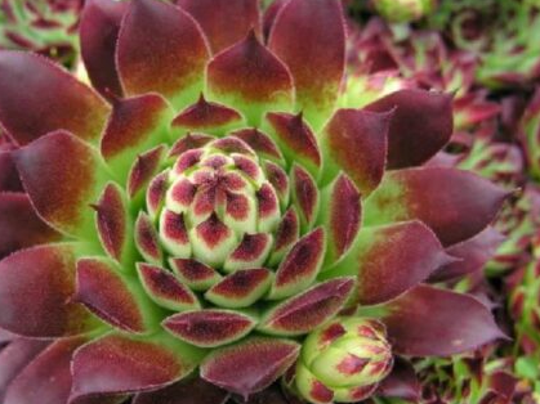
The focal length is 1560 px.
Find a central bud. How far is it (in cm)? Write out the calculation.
Location: (218, 205)
Edge pixels: (150, 185), (279, 221)
Span in the image = √((279 - 150)² + (221 - 185)²) = 134 px
True span ≈ 2.0 cm
Depth = focal length × true span / span in the image = 1560 × 2.0 / 134 = 23.3 cm
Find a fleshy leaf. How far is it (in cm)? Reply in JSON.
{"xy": [312, 48], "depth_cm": 24.7}
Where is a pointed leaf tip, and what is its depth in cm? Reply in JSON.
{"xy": [40, 97], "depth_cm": 24.5}
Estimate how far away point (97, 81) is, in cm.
25.4
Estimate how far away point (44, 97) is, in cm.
24.5
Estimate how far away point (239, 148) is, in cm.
23.5
